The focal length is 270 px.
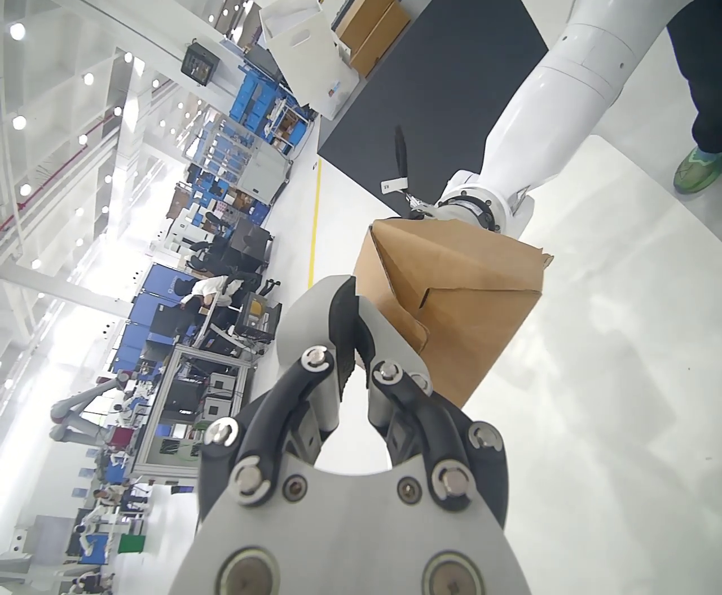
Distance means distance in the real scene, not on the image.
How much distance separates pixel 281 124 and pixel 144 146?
4412 millimetres

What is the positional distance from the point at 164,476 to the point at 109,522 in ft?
17.914

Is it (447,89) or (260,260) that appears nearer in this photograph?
(447,89)

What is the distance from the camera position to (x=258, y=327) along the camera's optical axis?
9.872 feet

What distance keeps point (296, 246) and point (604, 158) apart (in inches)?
136.93

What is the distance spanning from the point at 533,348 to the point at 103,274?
10.101 m

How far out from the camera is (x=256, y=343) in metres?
3.211

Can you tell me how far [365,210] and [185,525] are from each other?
4422mm

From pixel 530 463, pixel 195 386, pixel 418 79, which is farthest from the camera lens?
pixel 195 386

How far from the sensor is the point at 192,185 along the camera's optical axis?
22.743 feet

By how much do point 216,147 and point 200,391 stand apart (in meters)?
5.142

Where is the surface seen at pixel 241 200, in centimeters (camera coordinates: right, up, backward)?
(-300.5, 273.3, -719.8)

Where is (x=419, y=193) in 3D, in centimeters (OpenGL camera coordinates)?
(28.9, 46.1, -114.4)

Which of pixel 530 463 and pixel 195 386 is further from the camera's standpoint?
pixel 195 386

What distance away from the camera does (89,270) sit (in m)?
7.126

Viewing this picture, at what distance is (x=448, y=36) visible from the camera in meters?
0.741

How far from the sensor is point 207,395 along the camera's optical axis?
2.767 m

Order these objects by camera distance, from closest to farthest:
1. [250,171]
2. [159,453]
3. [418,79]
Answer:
[418,79] < [159,453] < [250,171]

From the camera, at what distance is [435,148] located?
99.4 cm

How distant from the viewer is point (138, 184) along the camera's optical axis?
7.627m

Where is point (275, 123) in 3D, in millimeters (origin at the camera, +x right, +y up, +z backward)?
(-1802, 4171, -6179)

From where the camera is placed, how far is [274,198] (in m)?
6.219

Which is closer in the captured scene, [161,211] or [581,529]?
[581,529]
